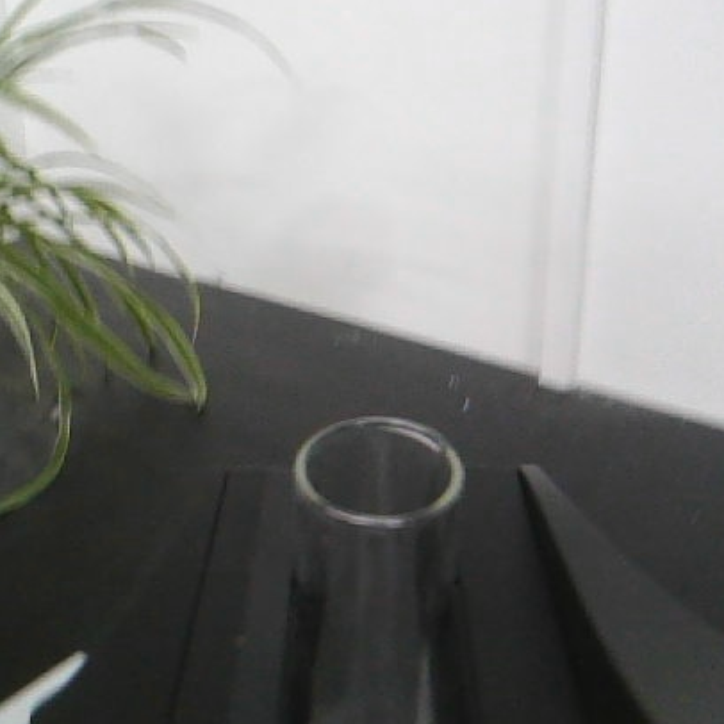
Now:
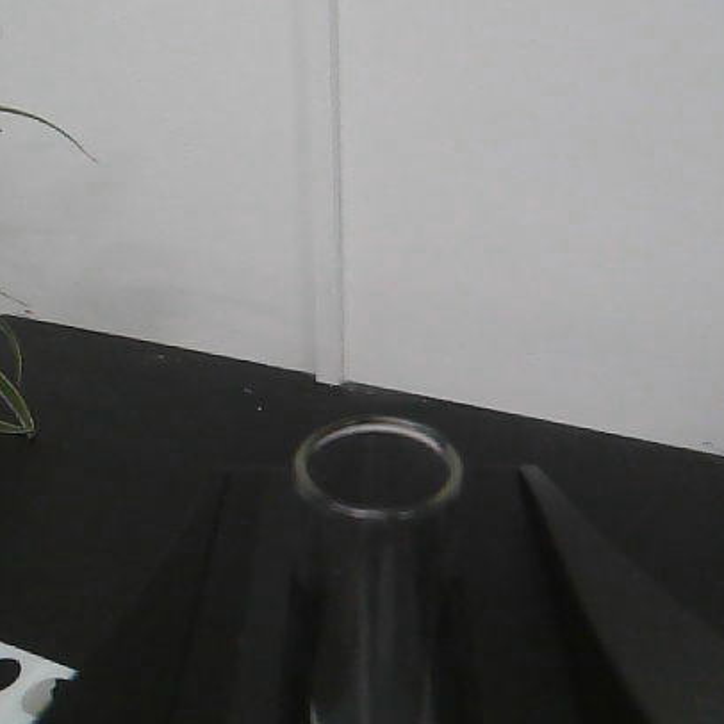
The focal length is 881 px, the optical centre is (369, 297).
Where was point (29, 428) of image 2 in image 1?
[199, 399]
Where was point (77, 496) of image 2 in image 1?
hidden
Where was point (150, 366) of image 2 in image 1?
[342, 346]
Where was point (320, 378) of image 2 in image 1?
[544, 380]
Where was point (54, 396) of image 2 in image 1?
[232, 367]
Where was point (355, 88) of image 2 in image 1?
[631, 3]
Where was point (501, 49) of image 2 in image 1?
out of view
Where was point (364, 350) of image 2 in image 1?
[606, 350]
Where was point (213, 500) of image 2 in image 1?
on the gripper
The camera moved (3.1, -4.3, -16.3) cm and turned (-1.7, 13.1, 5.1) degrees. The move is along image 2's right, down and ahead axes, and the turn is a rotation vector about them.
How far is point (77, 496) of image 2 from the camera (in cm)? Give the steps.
Same point in image 1: hidden, so can't triangulate
Depth ~ 72.2 cm
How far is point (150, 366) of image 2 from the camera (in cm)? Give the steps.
Same point in image 1: (342, 346)
Lens distortion: small
Corrected for the turn = (342, 346) rotated by (1.7, -13.1, -5.1) degrees = (139, 332)
Disparity in y = 332 - 366 = -34 px
Pixels from centre = 332 - 297 = 35 px
Depth = (focal length * move down - pixels from centre * move ahead) / disparity = (881 * (-4.3) - 35 * (-16.3)) / (-34) = (-3788.3 - (-570.5)) / (-34) = -3217.8 / (-34) = 94.6 cm
